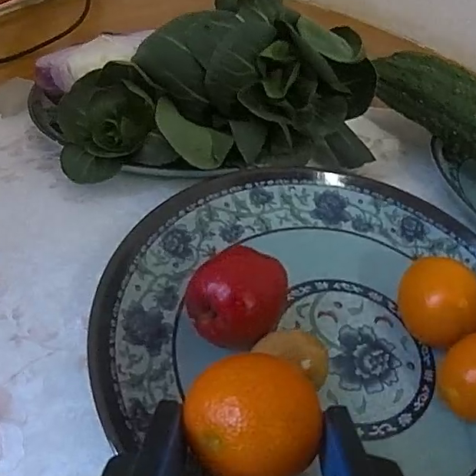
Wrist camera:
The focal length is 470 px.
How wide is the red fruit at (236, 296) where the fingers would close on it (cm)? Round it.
3
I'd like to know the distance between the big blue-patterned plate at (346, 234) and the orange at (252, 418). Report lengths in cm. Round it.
12
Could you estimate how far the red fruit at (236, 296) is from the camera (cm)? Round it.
14
